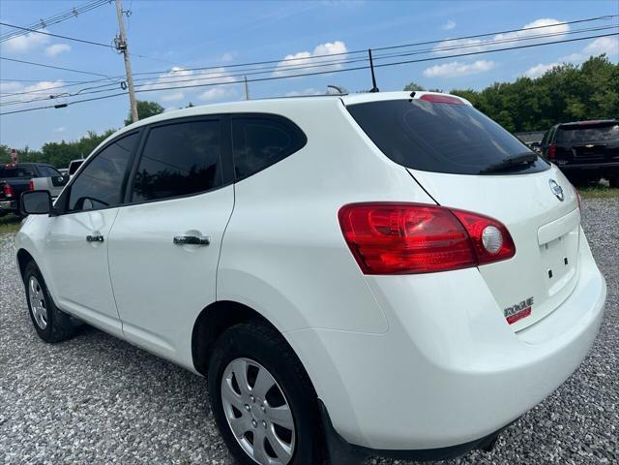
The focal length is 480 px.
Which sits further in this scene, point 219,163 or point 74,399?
point 74,399

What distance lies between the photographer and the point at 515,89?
71062 millimetres

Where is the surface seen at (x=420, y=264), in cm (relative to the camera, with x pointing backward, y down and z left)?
(-162, 11, -37)

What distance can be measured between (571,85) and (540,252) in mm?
71834

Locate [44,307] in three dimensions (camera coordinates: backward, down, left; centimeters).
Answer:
(-417, 65, 230)

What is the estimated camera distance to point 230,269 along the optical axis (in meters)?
2.09

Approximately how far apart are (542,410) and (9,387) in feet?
11.7

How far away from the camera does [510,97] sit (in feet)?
232

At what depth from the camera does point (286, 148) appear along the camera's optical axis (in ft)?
6.76

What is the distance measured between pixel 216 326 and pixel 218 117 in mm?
1060

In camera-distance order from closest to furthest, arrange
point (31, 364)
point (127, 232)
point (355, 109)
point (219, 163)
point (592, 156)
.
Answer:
point (355, 109) → point (219, 163) → point (127, 232) → point (31, 364) → point (592, 156)

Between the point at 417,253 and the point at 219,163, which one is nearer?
the point at 417,253

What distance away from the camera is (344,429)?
68.9 inches

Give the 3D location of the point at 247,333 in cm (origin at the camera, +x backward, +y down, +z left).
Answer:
(-205, 43, 27)

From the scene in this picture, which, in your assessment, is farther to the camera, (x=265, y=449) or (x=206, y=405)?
(x=206, y=405)

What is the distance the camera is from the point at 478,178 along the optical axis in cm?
186

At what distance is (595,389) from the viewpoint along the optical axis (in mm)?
2834

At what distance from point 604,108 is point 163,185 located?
66233 mm

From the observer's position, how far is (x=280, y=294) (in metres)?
1.86

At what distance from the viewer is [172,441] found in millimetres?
2641

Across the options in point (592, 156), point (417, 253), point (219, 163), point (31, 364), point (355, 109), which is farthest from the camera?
point (592, 156)

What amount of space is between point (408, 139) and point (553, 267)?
87 cm

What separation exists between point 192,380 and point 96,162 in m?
1.68
